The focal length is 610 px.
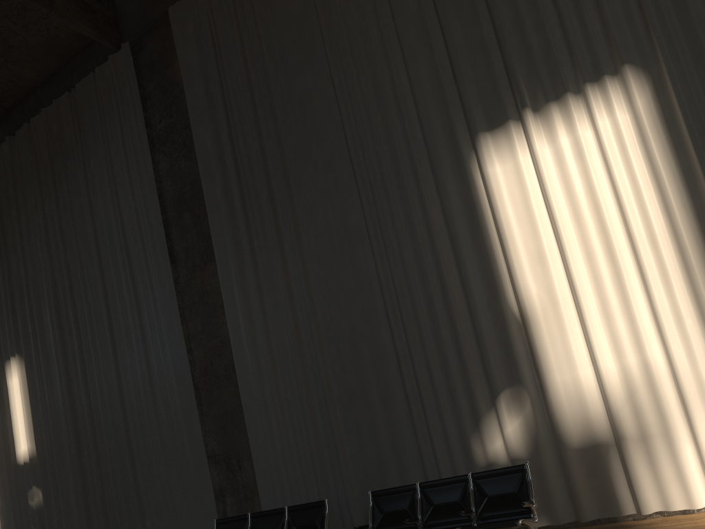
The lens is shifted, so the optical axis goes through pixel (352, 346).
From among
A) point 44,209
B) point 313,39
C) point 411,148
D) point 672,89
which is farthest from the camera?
point 44,209

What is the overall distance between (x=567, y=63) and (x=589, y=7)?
0.58 meters

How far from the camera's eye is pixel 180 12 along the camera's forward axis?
372 inches

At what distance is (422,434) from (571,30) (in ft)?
15.3

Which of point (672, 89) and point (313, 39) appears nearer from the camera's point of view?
point (672, 89)

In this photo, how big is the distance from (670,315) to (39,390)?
1032cm

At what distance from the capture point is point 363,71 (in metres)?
7.71

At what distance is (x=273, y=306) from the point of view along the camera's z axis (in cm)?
836

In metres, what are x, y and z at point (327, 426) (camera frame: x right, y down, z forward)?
(-0.33, 1.04, 7.88)

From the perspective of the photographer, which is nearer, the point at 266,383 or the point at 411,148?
the point at 411,148

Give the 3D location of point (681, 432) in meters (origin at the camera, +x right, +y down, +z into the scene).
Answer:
(3.16, 0.82, 5.81)

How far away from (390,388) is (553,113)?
3560mm

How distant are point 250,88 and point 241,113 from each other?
14.5 inches

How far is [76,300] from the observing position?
35.2 ft

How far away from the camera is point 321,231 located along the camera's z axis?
799 centimetres

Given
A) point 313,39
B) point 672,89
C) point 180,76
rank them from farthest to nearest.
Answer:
point 180,76 > point 313,39 > point 672,89

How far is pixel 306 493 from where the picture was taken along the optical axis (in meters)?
8.00

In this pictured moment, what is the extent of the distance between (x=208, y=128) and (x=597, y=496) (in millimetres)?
7282

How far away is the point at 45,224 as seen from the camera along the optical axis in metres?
11.2

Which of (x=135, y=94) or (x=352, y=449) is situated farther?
(x=135, y=94)

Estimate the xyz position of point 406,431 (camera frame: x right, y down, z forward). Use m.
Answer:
(0.65, 1.03, 7.30)

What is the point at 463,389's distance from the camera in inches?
273

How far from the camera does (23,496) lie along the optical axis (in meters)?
11.3
